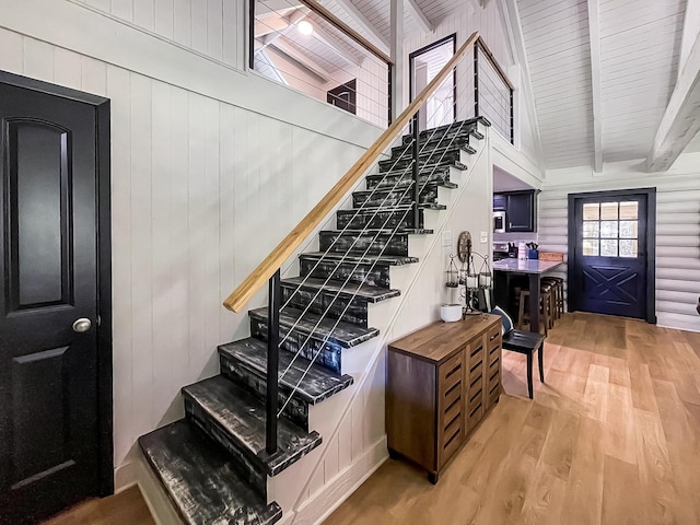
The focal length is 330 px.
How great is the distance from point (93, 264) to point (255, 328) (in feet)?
3.40

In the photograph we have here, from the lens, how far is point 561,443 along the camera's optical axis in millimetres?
2184

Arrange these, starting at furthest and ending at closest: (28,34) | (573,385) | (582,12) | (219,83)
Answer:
(582,12) → (573,385) → (219,83) → (28,34)

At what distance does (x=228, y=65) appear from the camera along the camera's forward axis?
2195 mm

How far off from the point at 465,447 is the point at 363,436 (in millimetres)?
738

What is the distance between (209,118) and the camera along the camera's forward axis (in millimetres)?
2119

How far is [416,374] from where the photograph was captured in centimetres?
188

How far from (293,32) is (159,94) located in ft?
14.6

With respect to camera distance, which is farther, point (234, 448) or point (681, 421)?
point (681, 421)

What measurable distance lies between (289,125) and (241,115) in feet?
1.31

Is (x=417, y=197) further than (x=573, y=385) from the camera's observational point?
No

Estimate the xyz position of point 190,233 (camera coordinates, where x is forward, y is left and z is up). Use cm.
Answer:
(206, 99, 18)

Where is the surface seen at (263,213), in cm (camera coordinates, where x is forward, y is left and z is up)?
(243, 64, 36)

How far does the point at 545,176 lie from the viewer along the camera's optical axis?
6.11 metres

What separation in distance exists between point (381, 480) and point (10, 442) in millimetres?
1820

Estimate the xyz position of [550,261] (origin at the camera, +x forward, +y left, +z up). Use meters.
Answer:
(5.74, -3.49, 0.01)

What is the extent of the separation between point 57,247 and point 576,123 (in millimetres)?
6096

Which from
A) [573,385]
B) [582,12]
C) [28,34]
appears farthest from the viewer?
[582,12]

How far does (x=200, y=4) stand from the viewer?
208 centimetres

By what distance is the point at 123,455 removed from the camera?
5.99ft

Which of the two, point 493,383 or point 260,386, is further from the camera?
point 493,383

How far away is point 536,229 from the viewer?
598 cm

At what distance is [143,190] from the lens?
1.86 m
